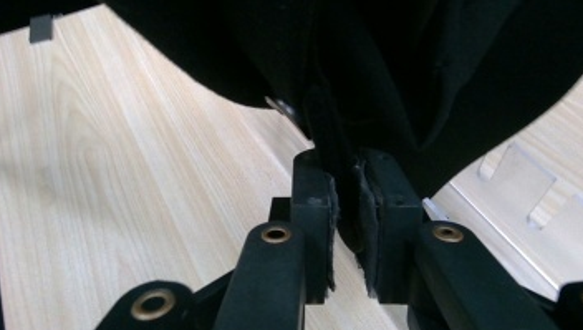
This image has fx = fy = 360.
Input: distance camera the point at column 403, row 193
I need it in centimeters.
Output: Its depth is about 7.9 centimeters.
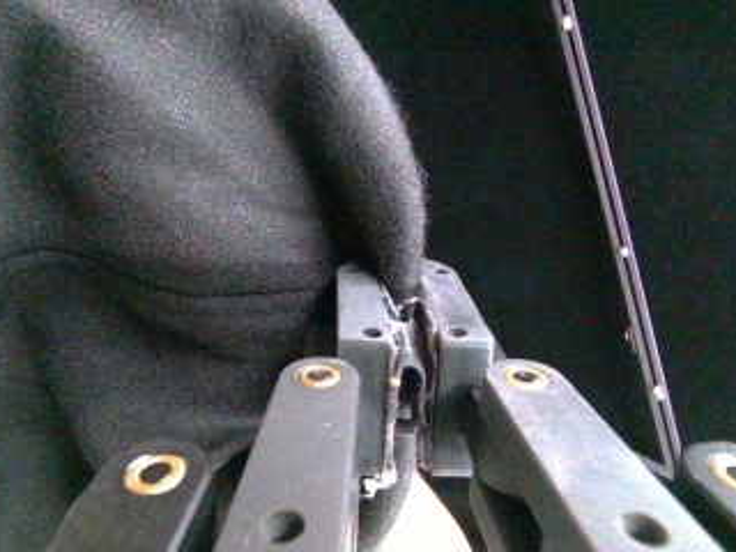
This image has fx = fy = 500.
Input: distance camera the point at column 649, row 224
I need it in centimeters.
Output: Its depth is about 116.1 centimeters.
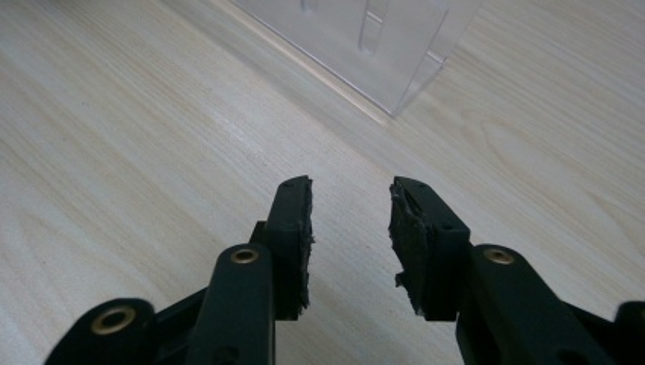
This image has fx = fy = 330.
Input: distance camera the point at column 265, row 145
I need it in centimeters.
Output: Its depth is about 16.8 centimeters.
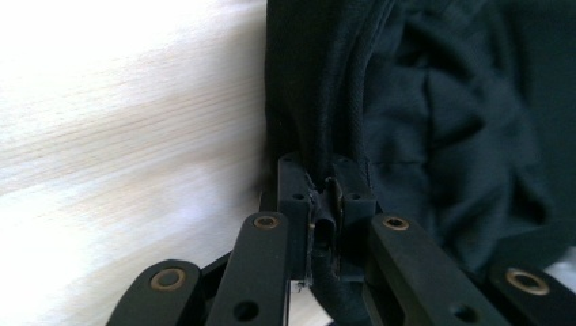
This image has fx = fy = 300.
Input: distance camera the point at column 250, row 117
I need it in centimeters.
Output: Its depth is about 14.5 centimeters.
